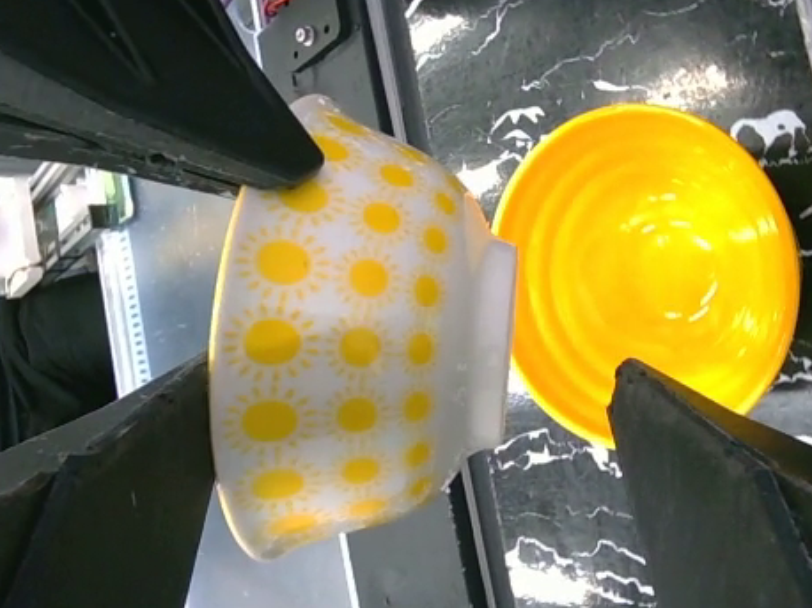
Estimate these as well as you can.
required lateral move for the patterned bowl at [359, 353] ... Left
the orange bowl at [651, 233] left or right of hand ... Right
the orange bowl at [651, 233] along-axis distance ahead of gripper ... 12.2 centimeters
